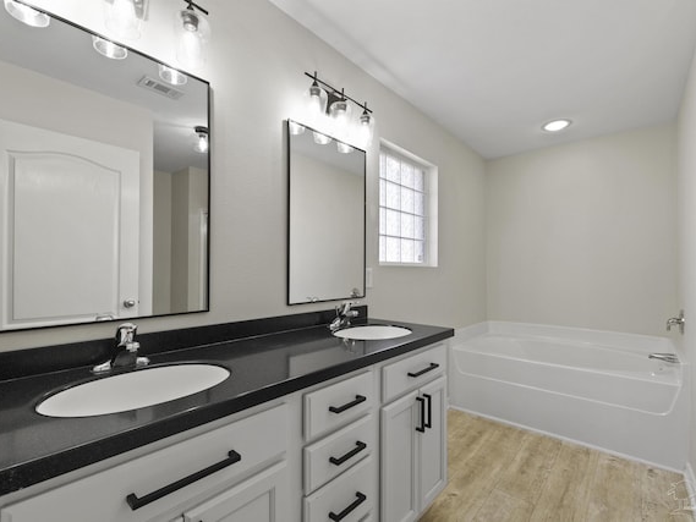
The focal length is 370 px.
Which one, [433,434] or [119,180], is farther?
[433,434]

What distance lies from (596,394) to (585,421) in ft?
0.64

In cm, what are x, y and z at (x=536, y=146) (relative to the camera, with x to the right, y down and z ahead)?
(180, -110, 352)

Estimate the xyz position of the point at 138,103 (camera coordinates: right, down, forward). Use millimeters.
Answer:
(-728, -550, 1266)

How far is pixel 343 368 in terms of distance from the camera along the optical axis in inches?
46.8

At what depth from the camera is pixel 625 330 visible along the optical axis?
10.3ft

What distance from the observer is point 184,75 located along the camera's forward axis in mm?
1355

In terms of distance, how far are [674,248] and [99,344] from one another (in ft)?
12.7

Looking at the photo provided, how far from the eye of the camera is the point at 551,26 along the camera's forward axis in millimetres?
1823

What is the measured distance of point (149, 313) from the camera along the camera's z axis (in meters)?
1.26

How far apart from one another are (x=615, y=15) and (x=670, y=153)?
1827 mm

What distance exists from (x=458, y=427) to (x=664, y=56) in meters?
2.65

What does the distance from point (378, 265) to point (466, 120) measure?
1.52m

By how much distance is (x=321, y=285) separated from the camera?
1931 millimetres

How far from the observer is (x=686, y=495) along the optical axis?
1958mm

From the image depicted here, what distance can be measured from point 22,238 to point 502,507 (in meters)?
2.28

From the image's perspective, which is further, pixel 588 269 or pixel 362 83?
pixel 588 269

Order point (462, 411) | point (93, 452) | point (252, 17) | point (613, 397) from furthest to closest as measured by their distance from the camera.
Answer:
1. point (462, 411)
2. point (613, 397)
3. point (252, 17)
4. point (93, 452)

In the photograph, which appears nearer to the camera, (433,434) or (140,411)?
(140,411)

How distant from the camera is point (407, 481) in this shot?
1523mm

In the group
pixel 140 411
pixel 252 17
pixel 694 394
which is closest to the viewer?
pixel 140 411

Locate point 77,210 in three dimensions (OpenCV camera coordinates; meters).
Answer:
(-0.83, -0.15, 1.11)

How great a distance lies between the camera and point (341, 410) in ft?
3.86
